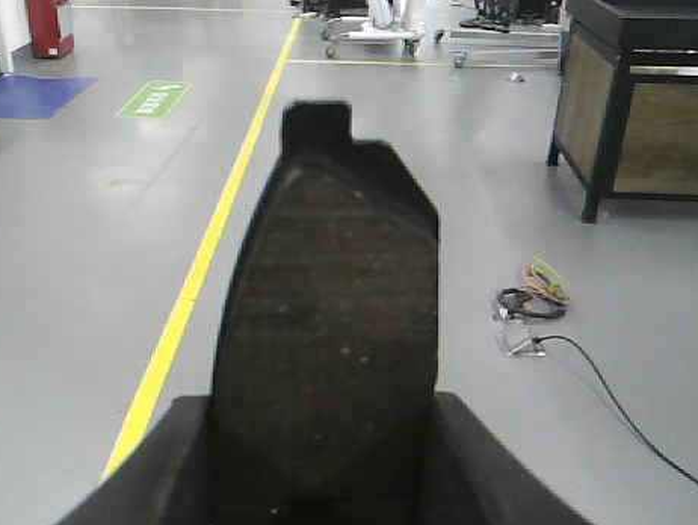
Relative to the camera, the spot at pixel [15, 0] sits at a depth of 4.58 m.
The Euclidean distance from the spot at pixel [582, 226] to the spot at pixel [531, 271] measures 0.52 m.
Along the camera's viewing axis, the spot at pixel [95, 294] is 2.21 m out.
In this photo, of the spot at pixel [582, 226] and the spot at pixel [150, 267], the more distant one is the spot at pixel [582, 226].
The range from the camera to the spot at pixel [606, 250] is 2.58 m.
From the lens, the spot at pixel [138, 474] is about 0.09 m away.
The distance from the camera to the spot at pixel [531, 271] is 2.35 m.
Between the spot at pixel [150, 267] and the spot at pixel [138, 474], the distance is 2.36 m.
